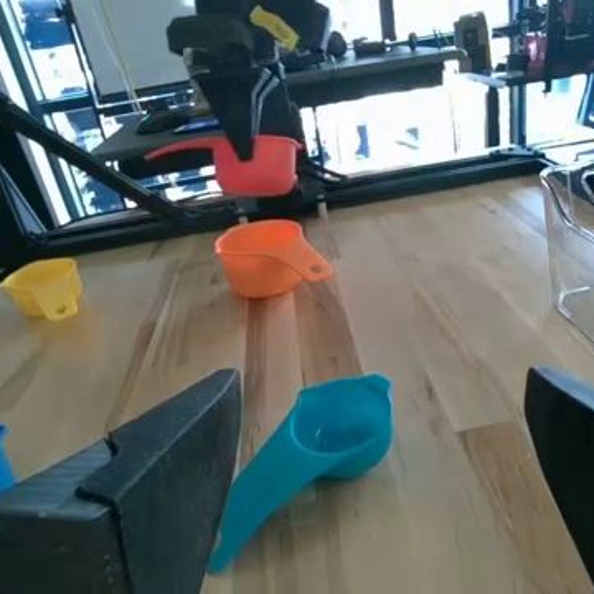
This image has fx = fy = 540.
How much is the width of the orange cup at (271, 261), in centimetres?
Around 8.3 cm.
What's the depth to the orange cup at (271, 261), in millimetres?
Around 494 mm.
